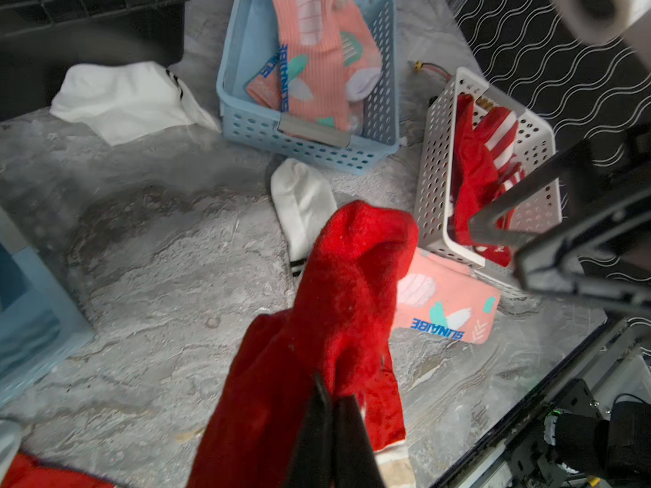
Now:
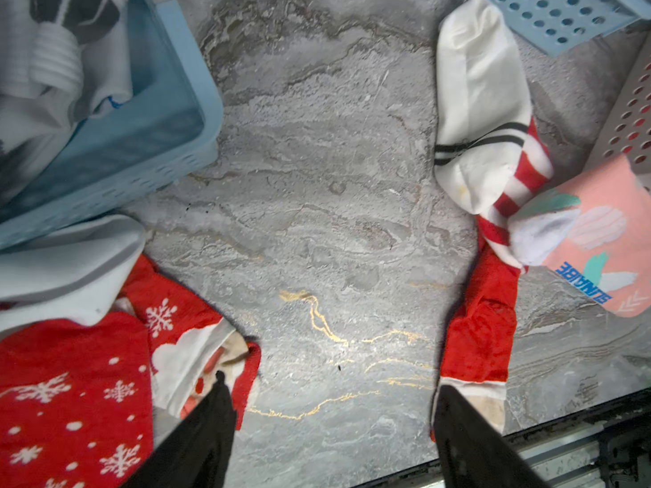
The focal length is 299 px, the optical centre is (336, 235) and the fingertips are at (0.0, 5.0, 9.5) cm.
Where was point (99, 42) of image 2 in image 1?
out of view
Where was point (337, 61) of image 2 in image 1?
[194, 225]
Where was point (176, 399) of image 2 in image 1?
out of view
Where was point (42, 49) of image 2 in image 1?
out of view
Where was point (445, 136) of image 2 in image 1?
[294, 254]
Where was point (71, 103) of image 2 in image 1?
out of view
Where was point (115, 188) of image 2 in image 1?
out of view
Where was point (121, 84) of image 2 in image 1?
out of view
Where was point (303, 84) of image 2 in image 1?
[167, 251]
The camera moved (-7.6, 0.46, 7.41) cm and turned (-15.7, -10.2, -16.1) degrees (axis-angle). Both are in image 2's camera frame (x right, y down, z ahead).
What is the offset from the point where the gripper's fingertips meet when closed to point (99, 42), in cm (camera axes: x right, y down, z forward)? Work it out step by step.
In image 1: out of view, so can't triangulate
Depth ~ 17.1 cm
Right of the camera ~ -13.5 cm
Down from the camera ~ -10.3 cm
From the fingertips = (right, down, depth) - fingertips = (-13.5, -10.3, 17.1) - (0.0, 5.0, 9.5) = (-13.5, -15.3, 7.6) cm
Would the fingertips close on that exact spot? no
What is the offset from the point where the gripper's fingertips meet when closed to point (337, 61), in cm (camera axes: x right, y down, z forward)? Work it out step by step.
In image 1: (194, 225)
Lens distortion: small
With the camera's turn undone = (194, 225) rotated by (15.7, 10.2, 16.1) degrees = (267, 112)
Shift in x = 267 - 337 = -70 px
Pixels from centre = 267 - 336 = -69 px
Depth = (focal length * move right - pixels from centre * move ahead) / shift = (299 * (-7.6) - (-69) * 7.41) / (-70) = (-2272.4 - (-511.29)) / (-70) = -1761.11 / (-70) = 25.2 cm
Right of the camera ~ 0.1 cm
Down from the camera ~ -13.8 cm
From the fingertips = (right, down, depth) - fingertips = (0.1, -13.8, 25.2) - (0.0, 5.0, 9.5) = (0.1, -18.8, 15.7) cm
Would the fingertips close on that exact spot? no
